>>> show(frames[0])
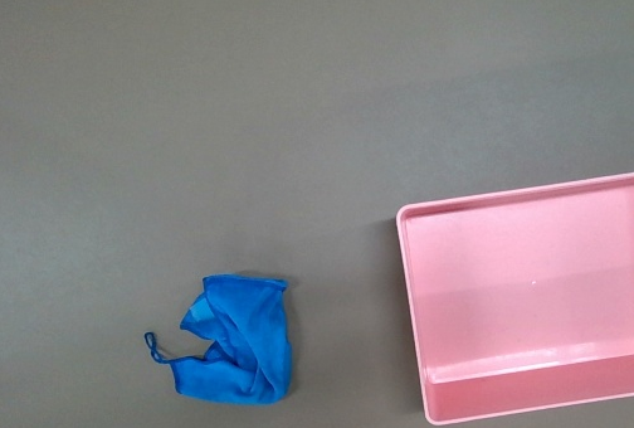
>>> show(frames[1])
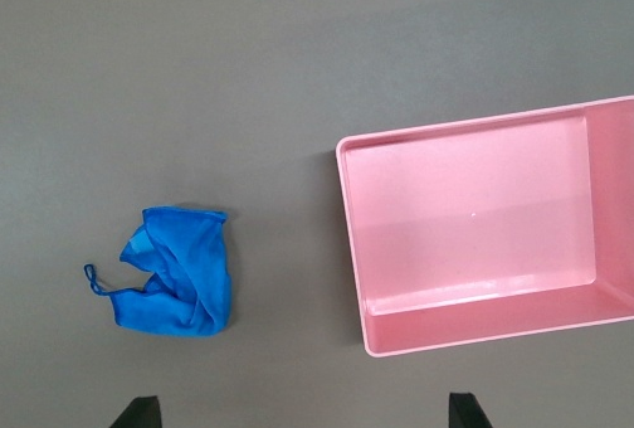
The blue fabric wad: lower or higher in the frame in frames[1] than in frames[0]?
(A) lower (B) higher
(B)
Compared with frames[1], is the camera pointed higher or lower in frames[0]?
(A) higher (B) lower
(A)
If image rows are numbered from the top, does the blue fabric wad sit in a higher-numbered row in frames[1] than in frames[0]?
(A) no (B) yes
(A)
